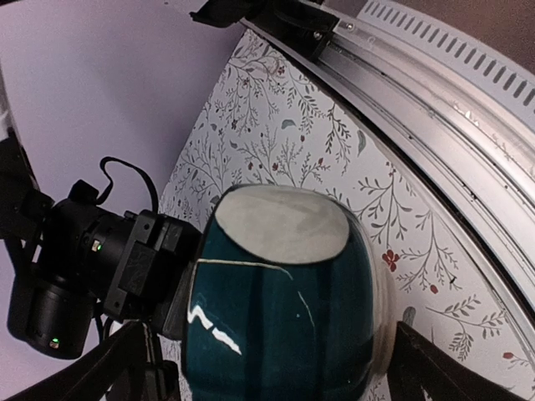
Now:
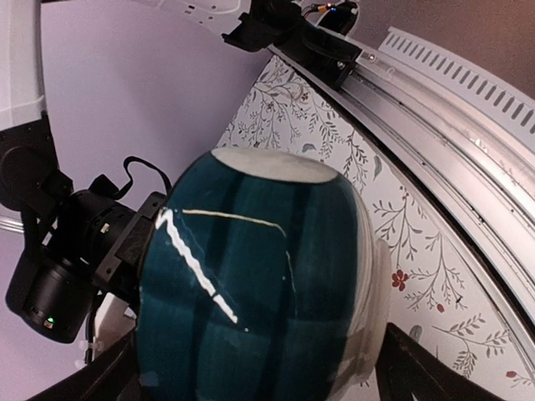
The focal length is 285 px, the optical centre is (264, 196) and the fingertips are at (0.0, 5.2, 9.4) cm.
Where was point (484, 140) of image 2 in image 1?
[475, 113]
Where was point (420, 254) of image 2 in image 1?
[411, 233]
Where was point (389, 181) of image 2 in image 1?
[374, 157]
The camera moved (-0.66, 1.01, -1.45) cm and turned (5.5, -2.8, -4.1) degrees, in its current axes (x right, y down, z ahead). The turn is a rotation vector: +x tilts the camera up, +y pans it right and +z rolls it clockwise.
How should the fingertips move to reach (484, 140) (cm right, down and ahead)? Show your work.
Same point in image 1: (475, 113)
Lens distortion: too large to triangulate
Depth ~ 19.3 cm
Right of the camera ~ 19.0 cm
Down from the camera ~ -4.8 cm
Offset = (right, down, depth) - fingertips = (19.0, -4.8, 19.3) - (0.0, 5.2, 9.4) = (19.0, -10.0, 9.9) cm
Between the fingers? no
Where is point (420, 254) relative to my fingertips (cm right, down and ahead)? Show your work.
Same point in image 1: (411, 233)
Lens distortion: too large to triangulate
Depth ~ 22.6 cm
Right of the camera ~ 14.0 cm
Down from the camera ~ 5.2 cm
Offset = (right, down, depth) - fingertips = (14.0, 5.2, 22.6) - (0.0, 5.2, 9.4) = (14.0, 0.0, 13.2) cm
Between the fingers? no
